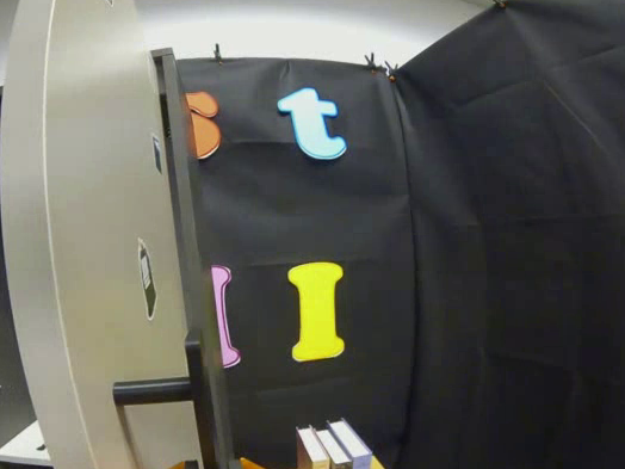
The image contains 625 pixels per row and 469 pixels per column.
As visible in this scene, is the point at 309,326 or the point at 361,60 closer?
the point at 309,326

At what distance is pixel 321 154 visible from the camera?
1.149 metres

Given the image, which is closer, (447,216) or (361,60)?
(447,216)

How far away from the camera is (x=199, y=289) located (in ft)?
1.314

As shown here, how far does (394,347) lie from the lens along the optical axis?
1137mm

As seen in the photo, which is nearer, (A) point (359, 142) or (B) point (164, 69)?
(B) point (164, 69)

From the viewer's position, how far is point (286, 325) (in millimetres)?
1045

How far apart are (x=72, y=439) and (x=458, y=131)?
1.135m

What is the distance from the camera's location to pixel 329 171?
115.6cm

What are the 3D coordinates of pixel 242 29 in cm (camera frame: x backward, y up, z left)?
(-117.3, 83.3, 18.0)

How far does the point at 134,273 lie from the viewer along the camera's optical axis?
16.4 cm

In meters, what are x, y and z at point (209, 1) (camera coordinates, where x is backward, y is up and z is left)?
(-1.143, 0.993, 0.286)

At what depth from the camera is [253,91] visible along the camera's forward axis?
112.1cm

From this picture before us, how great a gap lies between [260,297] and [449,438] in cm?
74.2

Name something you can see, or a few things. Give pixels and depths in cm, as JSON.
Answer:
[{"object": "door handle", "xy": [200, 388], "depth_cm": 10.2}]

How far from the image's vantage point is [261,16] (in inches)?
48.07

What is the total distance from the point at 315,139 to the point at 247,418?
95.6 centimetres

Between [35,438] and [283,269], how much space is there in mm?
802
